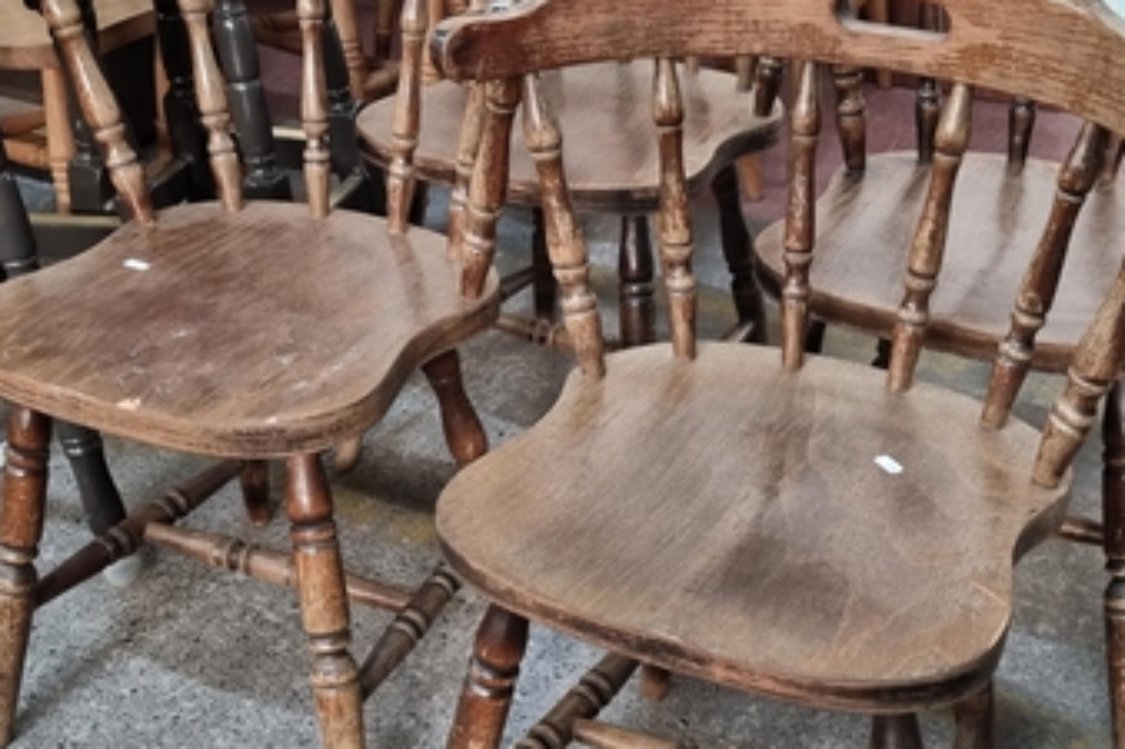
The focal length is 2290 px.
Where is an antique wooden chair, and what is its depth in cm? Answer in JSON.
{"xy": [787, 434], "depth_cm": 166.1}
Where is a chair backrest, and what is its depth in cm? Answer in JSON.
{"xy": [827, 38], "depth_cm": 164.2}
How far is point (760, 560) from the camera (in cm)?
152.1
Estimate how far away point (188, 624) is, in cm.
212.2
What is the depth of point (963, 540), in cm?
154.4
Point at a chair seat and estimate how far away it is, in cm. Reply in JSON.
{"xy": [763, 524], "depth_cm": 155.7}
